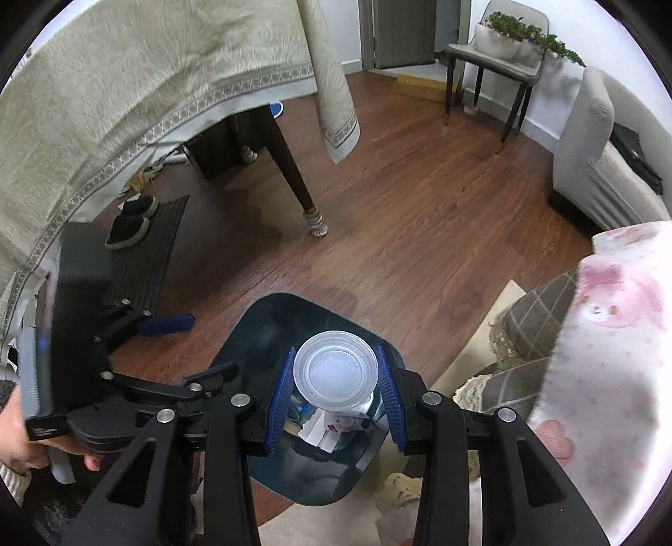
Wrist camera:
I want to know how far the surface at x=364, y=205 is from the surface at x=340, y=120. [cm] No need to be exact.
My estimate is 41 cm.
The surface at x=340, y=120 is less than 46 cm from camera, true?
Yep
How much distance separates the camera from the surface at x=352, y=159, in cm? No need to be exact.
Maybe 90 cm.
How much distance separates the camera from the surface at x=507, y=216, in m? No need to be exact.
It's 0.72 m away.
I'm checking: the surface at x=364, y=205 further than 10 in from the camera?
Yep
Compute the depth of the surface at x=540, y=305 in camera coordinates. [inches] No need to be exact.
About 8 in from the camera.
